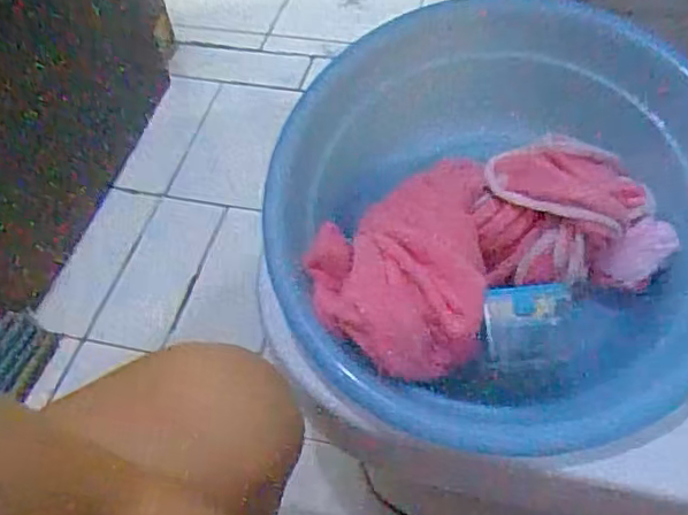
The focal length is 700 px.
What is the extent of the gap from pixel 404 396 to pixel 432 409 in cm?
2.3

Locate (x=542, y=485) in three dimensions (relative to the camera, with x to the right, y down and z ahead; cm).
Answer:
(14.4, 16.5, 50.4)

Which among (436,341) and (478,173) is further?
(478,173)

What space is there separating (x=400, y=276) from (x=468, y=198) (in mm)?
103

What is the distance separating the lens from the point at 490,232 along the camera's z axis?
571 millimetres

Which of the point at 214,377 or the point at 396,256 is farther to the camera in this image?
the point at 396,256

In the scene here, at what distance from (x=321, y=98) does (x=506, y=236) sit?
0.249 meters

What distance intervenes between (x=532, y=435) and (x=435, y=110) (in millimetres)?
307

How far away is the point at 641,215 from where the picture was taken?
0.550 metres

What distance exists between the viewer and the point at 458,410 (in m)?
0.519

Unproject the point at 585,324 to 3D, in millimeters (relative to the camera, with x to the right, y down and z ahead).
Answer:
(176, 49, 508)

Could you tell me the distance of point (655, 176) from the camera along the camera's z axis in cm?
55.2

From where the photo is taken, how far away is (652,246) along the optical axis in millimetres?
553

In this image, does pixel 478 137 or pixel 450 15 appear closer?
pixel 450 15

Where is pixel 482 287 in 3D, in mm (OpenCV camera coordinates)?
(101, 22, 505)

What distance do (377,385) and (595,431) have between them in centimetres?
16.0

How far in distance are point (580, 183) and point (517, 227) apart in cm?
5.9

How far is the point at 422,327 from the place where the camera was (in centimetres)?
51.6

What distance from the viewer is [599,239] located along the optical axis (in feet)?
1.781

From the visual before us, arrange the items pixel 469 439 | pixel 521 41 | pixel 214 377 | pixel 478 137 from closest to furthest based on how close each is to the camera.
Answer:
pixel 214 377
pixel 469 439
pixel 521 41
pixel 478 137

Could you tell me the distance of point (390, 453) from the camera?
525mm

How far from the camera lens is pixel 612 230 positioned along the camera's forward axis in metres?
0.535

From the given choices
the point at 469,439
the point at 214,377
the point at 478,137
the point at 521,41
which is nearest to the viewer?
the point at 214,377
